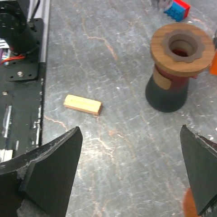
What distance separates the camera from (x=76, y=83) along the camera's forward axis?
0.453 m

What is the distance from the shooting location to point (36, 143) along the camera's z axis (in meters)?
0.396

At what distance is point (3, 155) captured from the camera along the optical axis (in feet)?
1.282

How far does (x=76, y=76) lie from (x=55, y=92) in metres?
0.060

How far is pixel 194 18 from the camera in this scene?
517 millimetres

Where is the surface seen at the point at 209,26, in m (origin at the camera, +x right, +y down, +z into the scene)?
(0.273, -0.222, 0.499)

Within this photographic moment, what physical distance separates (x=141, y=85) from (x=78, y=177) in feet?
0.751

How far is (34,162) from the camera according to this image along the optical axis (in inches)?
3.36

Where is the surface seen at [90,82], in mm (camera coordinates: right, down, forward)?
(-40, -60, 452)

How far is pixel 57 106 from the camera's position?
43.1 cm

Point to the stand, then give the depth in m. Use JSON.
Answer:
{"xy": [181, 47], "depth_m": 0.310}

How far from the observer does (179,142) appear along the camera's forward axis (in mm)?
368

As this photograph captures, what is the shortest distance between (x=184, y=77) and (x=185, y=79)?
0.012 meters

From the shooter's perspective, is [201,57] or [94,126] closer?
[201,57]

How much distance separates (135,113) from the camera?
0.405 meters

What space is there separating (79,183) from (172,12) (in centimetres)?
47.9

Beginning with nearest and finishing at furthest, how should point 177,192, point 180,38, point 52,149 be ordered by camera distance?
point 52,149, point 180,38, point 177,192

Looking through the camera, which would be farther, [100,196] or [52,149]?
[100,196]
